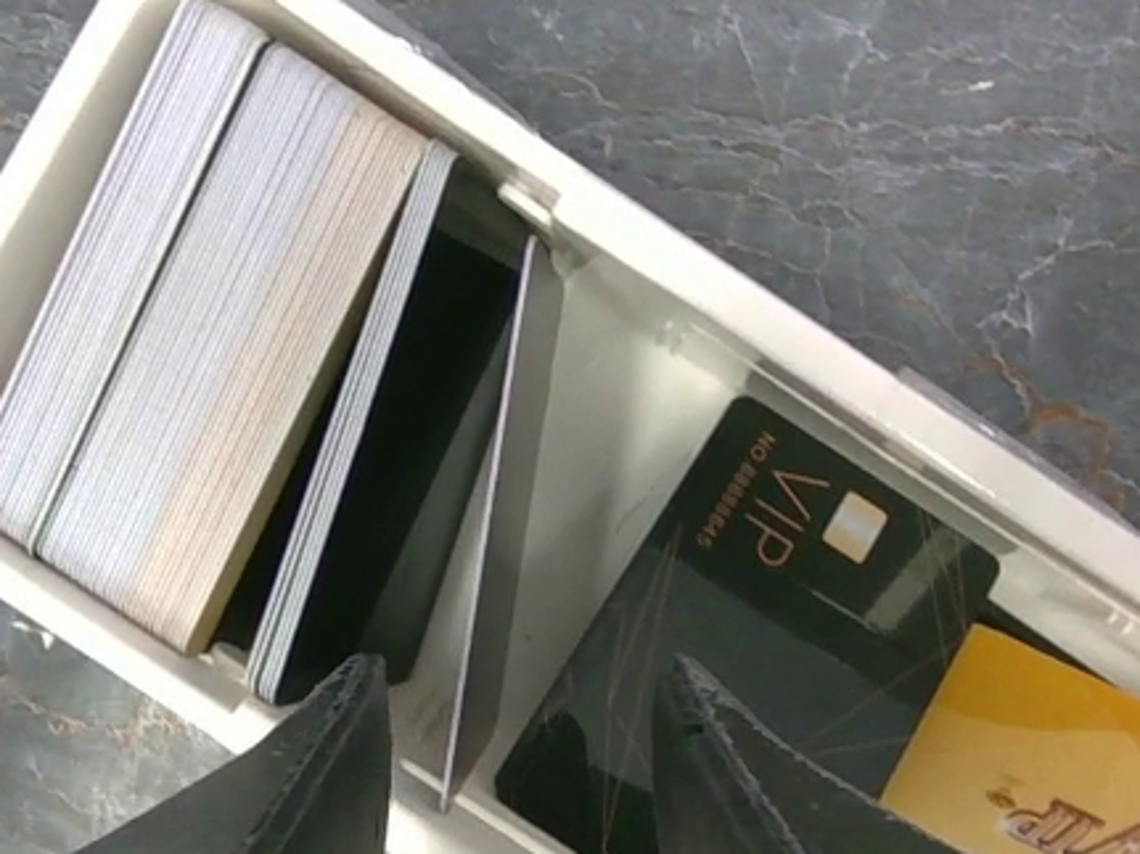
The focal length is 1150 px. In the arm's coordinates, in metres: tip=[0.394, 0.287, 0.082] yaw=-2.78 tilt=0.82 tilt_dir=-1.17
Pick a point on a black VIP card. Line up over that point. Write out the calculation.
Black VIP card: at (797, 582)
Going straight down, the gripper lands at: (539, 608)
Gap right in the image ≈ 0.046 m
Gap up in the image ≈ 0.007 m
Image right, in the arm's axes = (cos(yaw), sin(yaw)) = (cos(-2.78), sin(-2.78)) = (-0.935, -0.354)
Image up, in the arm's axes = (-sin(yaw), cos(yaw)) = (0.354, -0.935)
Move = gap right × image right + gap up × image up = 0.046 × (-0.935, -0.354) + 0.007 × (0.354, -0.935) = (-0.041, -0.023) m
Goal = tip + move = (0.394, 0.287) + (-0.041, -0.023) = (0.353, 0.264) m
Length of the move = √((-0.041)² + (-0.023)²) = 0.047 m
Lined up before moving (within 0.02 m)? 0.047 ≥ 0.02, so no
